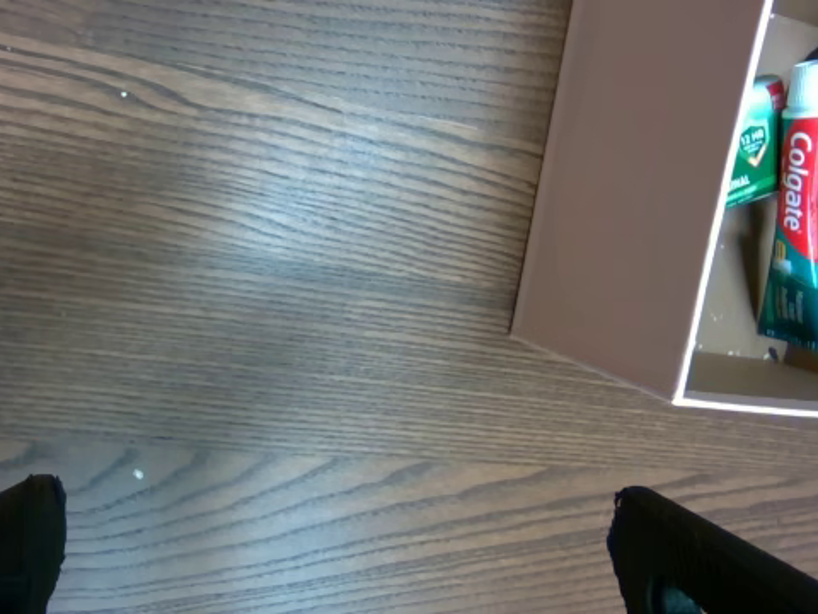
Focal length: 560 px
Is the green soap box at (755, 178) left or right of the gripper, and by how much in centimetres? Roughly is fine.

Right: 20 centimetres

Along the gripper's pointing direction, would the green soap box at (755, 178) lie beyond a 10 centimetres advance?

Yep

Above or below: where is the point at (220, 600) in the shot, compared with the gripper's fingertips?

Below

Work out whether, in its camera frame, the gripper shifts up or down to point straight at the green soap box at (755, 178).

Up

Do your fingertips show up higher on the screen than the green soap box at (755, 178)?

Nope

